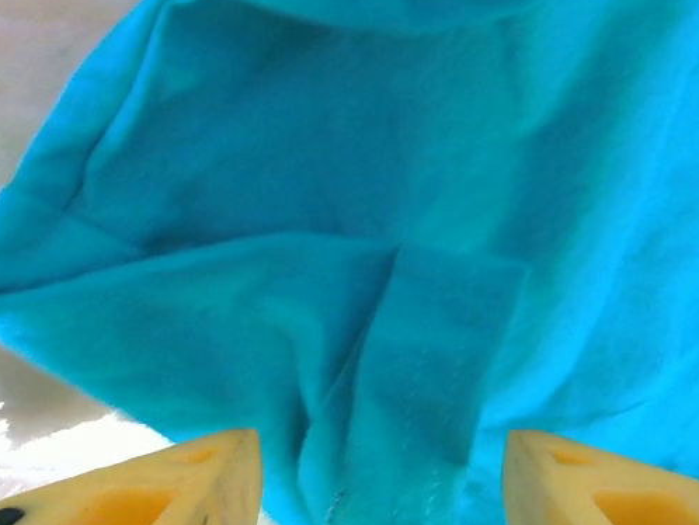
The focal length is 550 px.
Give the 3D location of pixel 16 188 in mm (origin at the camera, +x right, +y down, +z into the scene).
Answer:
(-49, -11, 83)

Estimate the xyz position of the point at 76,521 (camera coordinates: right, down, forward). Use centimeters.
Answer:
(-3.2, 3.1, 6.7)

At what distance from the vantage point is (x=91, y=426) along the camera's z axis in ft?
0.342

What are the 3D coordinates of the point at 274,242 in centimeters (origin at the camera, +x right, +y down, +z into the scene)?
(-1.4, -0.4, 10.5)

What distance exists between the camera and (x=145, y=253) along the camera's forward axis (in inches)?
3.75

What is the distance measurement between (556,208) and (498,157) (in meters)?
0.019

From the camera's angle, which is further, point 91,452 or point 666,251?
point 666,251

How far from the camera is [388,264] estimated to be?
11.6 cm

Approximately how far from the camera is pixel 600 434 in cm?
16.1

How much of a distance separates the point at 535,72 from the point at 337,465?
0.092m

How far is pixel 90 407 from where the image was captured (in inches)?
4.07

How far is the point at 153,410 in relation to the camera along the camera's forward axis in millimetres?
101

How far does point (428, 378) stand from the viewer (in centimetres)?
10.3

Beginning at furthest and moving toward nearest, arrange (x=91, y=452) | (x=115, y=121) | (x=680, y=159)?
(x=680, y=159), (x=91, y=452), (x=115, y=121)

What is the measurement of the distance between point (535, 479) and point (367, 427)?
0.035 m

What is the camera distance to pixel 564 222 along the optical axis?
5.02 inches

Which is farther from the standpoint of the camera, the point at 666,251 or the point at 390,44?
the point at 666,251

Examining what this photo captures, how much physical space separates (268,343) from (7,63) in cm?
6.3

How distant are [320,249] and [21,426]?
0.061 m

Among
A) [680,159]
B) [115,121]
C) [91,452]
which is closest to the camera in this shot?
[115,121]

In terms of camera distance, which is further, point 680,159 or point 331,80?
point 680,159

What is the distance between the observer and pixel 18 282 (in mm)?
85

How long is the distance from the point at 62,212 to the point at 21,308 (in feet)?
0.050
